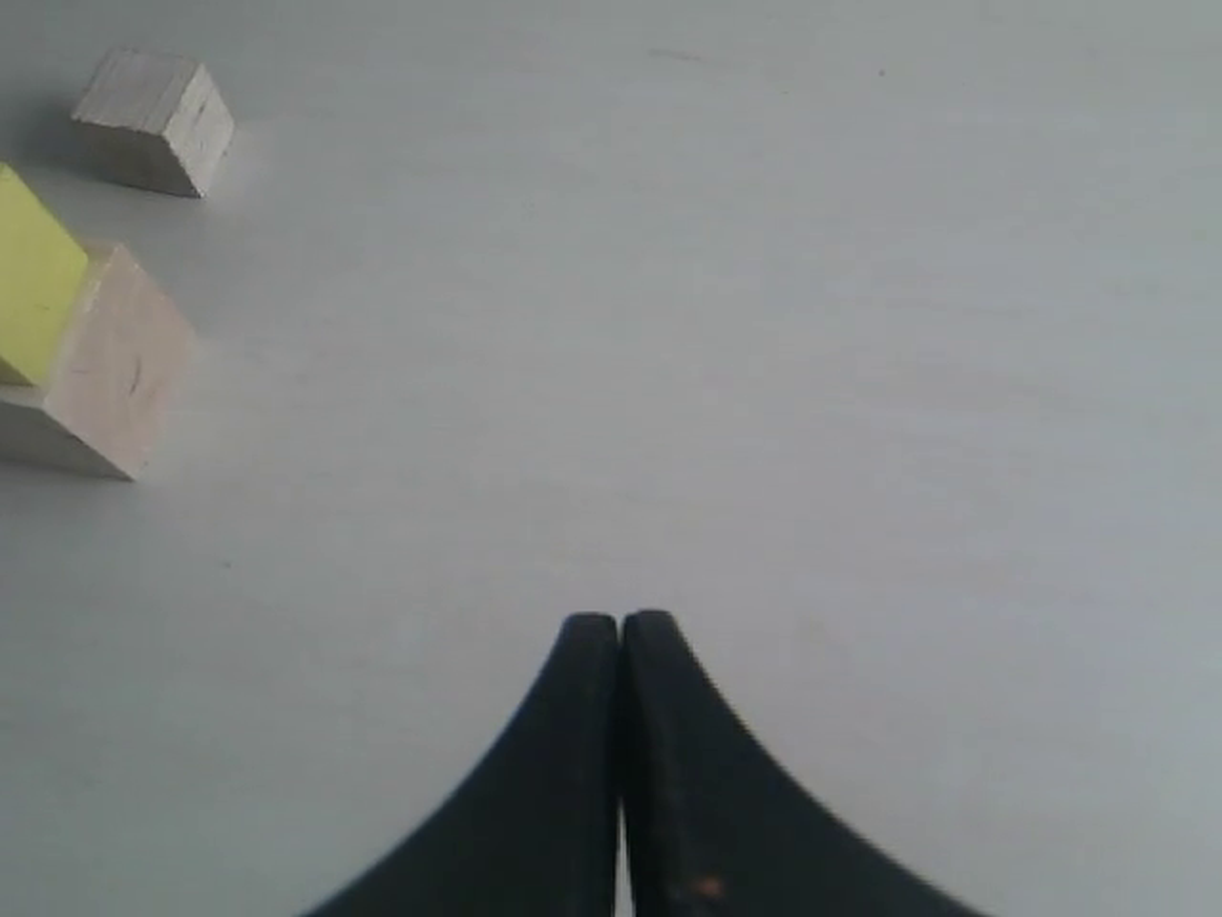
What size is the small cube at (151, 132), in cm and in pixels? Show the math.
Real size: about 6.7 cm
Edge pixels: (139, 185), (168, 57)
Size in the image = sqrt((168 - 139)^2 + (185 - 57)^2) = 131 px
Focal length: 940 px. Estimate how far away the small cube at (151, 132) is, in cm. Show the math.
Distance from the camera = focal length * real size / size in the image = 940 * 6.7 / 131 = 48.1 cm
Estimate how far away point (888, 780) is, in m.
0.38
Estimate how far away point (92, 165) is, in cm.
51.0
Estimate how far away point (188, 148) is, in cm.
48.0
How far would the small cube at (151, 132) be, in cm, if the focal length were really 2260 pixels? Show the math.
Distance from the camera = focal length * real size / size in the image = 2260 * 6.7 / 131 = 115.6 cm
